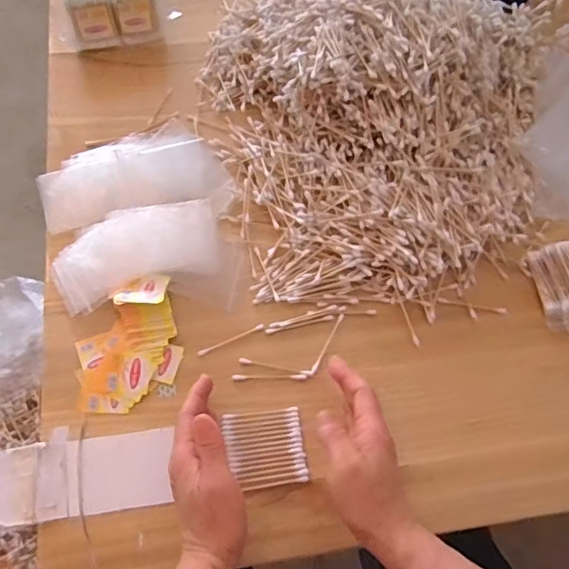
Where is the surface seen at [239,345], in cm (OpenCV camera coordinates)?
(-4.5, 6.0, 51.6)

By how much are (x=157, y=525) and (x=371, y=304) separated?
11.25 inches

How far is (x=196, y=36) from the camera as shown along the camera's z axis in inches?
28.33

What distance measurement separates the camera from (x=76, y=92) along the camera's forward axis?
2.154ft

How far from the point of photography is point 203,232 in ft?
1.777

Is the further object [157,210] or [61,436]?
[157,210]

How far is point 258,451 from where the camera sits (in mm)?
468

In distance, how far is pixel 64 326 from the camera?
0.507 meters

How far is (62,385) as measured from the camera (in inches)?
18.81

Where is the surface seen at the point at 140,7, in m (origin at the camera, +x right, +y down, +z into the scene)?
(-0.181, -0.343, 0.656)

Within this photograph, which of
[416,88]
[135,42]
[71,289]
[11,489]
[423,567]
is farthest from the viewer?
[135,42]

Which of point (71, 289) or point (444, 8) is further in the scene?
point (444, 8)

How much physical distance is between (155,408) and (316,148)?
33.5 cm

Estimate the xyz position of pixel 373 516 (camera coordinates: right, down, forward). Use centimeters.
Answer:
(6.2, 16.6, 38.4)

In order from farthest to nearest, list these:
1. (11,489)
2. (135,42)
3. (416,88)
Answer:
(135,42) > (416,88) > (11,489)

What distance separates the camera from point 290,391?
1.644ft

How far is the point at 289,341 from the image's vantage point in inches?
20.64

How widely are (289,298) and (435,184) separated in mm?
194

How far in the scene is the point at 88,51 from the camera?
68.5 cm

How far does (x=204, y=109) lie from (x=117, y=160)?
149mm

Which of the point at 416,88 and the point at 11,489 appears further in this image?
the point at 416,88

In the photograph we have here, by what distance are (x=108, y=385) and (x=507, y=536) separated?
34.65 inches

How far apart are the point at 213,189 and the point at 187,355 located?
19.3 cm
